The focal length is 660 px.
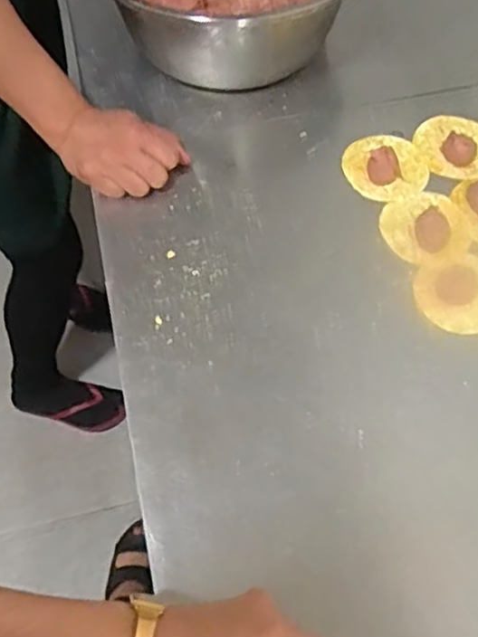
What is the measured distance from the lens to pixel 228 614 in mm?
396

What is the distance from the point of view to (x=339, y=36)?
30.32 inches

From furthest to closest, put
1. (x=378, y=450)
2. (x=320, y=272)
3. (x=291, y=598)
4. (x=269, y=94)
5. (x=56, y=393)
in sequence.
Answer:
(x=56, y=393) → (x=269, y=94) → (x=320, y=272) → (x=378, y=450) → (x=291, y=598)

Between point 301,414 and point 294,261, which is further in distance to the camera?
point 294,261

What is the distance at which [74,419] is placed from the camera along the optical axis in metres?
1.331

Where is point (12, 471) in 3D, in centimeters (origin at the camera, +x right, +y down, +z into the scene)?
(-42.4, 28.7, 126.5)

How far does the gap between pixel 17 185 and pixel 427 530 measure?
744mm

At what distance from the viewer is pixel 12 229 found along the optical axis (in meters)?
1.032

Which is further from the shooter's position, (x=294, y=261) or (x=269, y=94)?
(x=269, y=94)

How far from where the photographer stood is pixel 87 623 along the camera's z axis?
1.227 feet

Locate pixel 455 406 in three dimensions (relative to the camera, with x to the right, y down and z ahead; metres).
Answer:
(0.171, 0.069, 0.524)

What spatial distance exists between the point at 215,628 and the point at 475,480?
0.742ft

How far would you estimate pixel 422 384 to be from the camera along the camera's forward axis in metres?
0.534

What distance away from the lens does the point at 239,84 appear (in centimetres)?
69.7

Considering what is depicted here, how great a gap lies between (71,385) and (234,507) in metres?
0.891

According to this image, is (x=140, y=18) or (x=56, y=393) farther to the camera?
(x=56, y=393)

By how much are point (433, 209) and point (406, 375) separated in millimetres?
167

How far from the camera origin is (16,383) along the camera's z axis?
4.222 feet

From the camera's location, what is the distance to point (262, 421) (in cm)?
52.9

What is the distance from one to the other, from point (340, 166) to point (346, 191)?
0.103ft

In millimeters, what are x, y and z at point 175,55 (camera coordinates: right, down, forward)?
(-65, -267, 664)

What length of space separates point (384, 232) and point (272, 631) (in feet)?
1.192

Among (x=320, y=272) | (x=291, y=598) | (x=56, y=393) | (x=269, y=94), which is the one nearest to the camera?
(x=291, y=598)
